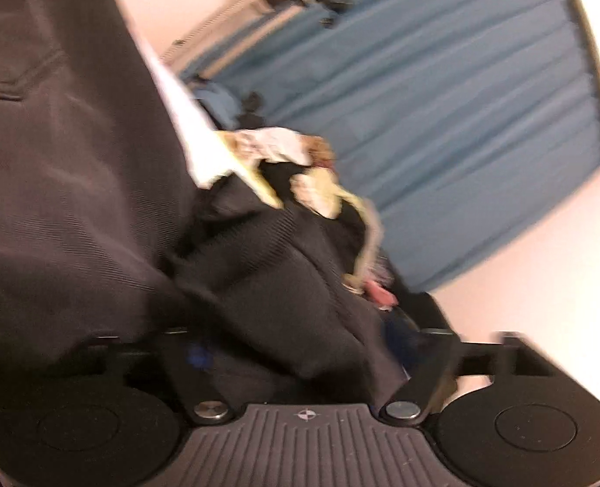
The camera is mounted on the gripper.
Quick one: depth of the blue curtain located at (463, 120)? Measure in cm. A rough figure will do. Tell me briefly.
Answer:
138 centimetres or so.
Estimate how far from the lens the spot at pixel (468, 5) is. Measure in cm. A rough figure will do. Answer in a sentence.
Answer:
The depth is 105 centimetres.
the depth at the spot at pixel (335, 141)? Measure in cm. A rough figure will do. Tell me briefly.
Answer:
About 143 centimetres from the camera.
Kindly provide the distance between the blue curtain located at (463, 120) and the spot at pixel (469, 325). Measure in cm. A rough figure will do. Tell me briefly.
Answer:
Looks like 110 centimetres.
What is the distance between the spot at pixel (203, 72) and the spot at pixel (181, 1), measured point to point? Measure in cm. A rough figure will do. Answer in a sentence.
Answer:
They're about 53 centimetres apart.
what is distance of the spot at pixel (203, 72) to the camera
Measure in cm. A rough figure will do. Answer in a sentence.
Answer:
Its depth is about 91 centimetres.
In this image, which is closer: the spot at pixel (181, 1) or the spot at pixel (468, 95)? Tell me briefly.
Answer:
Should be the spot at pixel (181, 1).
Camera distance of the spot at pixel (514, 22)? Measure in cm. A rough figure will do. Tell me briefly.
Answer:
107 centimetres, roughly.
